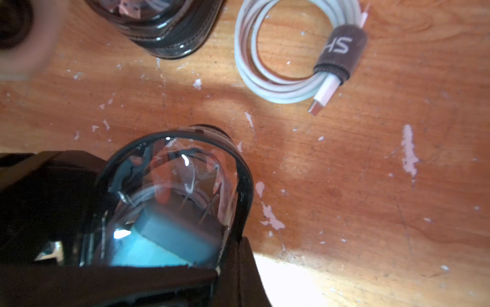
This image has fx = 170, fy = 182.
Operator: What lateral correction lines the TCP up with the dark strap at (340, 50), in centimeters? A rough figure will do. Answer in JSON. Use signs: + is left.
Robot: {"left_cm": -5}
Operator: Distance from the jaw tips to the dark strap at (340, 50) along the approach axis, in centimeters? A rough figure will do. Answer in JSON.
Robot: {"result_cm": 4}
